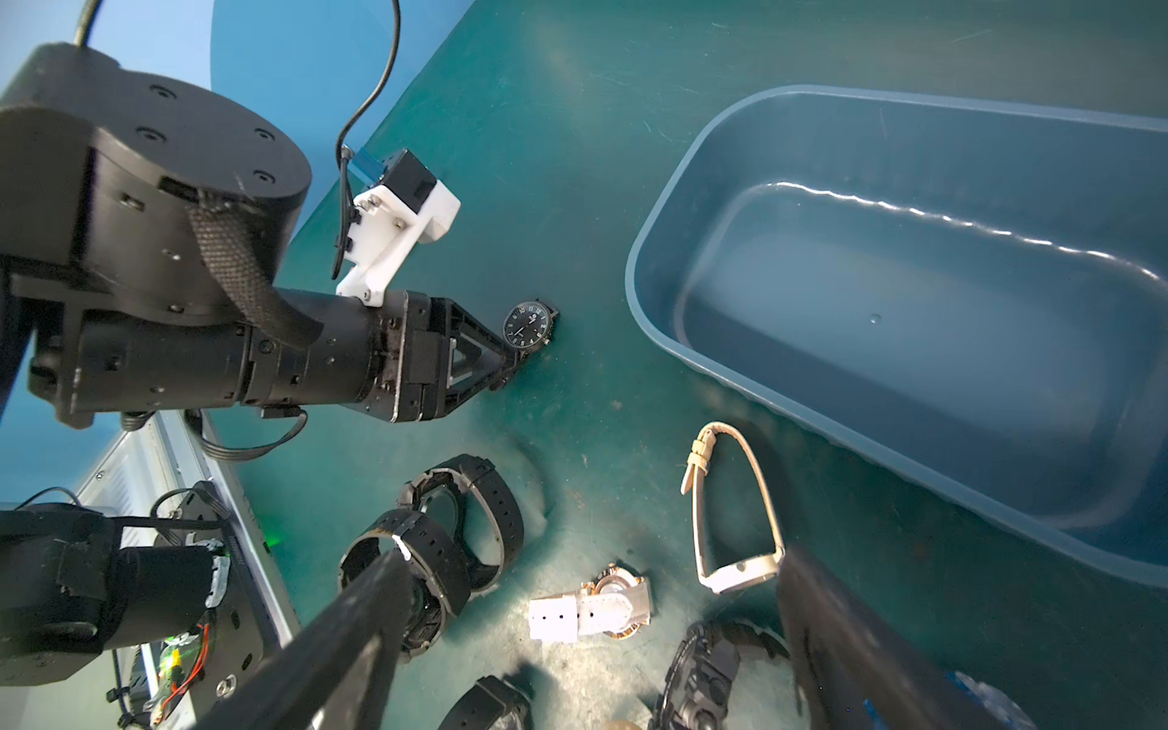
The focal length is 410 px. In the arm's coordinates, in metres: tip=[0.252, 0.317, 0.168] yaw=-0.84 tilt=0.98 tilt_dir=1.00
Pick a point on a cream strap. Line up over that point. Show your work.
Cream strap: pixel (756, 569)
Going straight down, the gripper lands at: (688, 579)
Offset right in the picture ≈ 0.037 m
Offset up in the picture ≈ 0.005 m
Picture right, in the arm's axes = (cos(yaw), sin(yaw)) = (cos(-0.84), sin(-0.84)) = (0.667, -0.745)
Picture up, in the arm's axes = (-sin(yaw), cos(yaw)) = (0.745, 0.667)
Move = offset right · picture right + offset up · picture up = 0.037 · (0.667, -0.745) + 0.005 · (0.745, 0.667) = (0.028, -0.024) m
Goal = tip + move = (0.252, 0.317) + (0.028, -0.024) = (0.280, 0.293) m
Distance to move = √(0.028² + (-0.024)²) = 0.037 m
Lined up before moving (within 0.02 m)? 0.037 ≥ 0.02, so no
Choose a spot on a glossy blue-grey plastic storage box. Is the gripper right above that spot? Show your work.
Glossy blue-grey plastic storage box: pixel (902, 260)
Going straight down, the gripper lands at: (688, 579)
Offset right in the picture ≈ 0.142 m
Offset up in the picture ≈ 0.155 m
Picture right, in the arm's axes = (cos(yaw), sin(yaw)) = (cos(-0.84), sin(-0.84)) = (0.667, -0.745)
Picture up, in the arm's axes = (-sin(yaw), cos(yaw)) = (0.745, 0.667)
Move = offset right · picture right + offset up · picture up = 0.142 · (0.667, -0.745) + 0.155 · (0.745, 0.667) = (0.210, -0.002) m
Goal = tip + move = (0.252, 0.317) + (0.210, -0.002) = (0.462, 0.315) m
Distance to move = √(0.210² + (-0.002)²) = 0.210 m
Lined up (within 0.02 m)? 0.210 ≥ 0.02, so no
